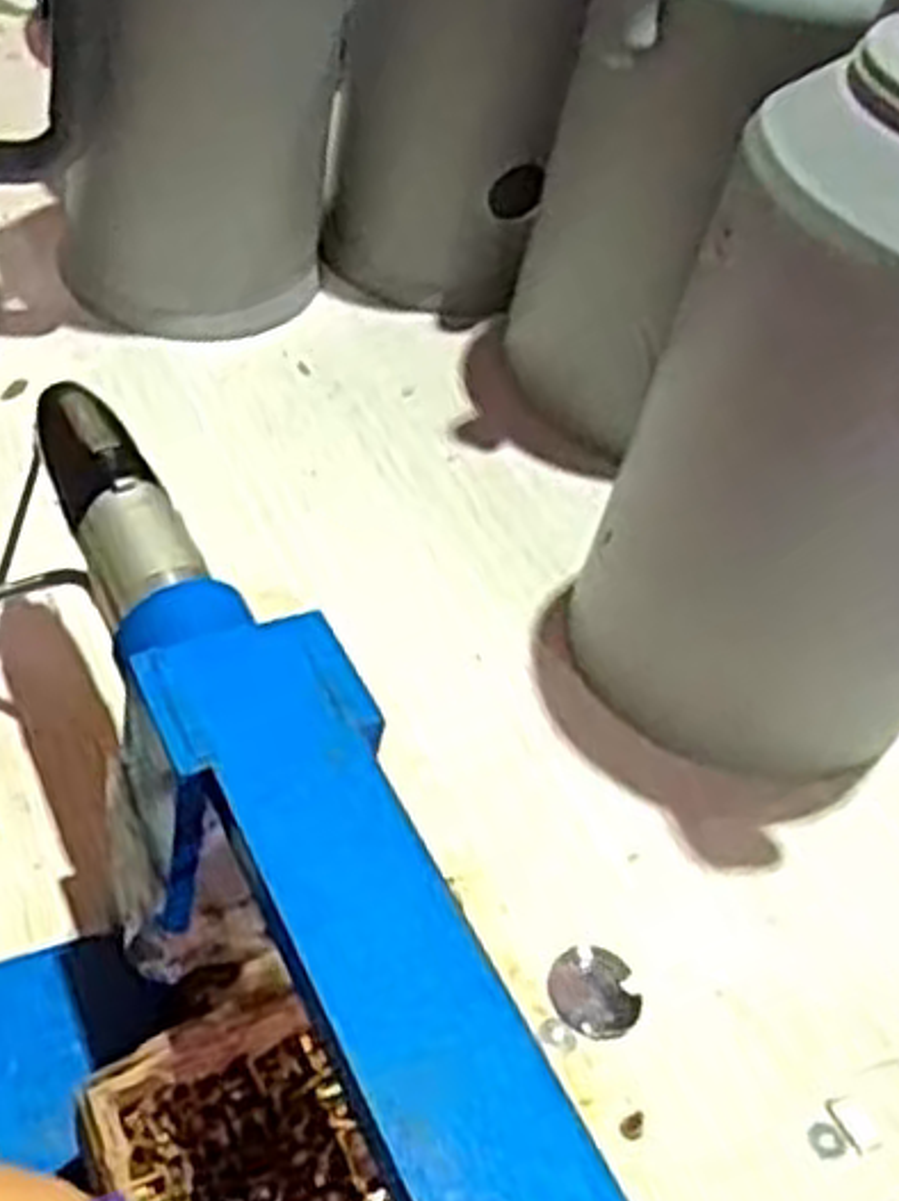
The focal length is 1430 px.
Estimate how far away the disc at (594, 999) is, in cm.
57.3
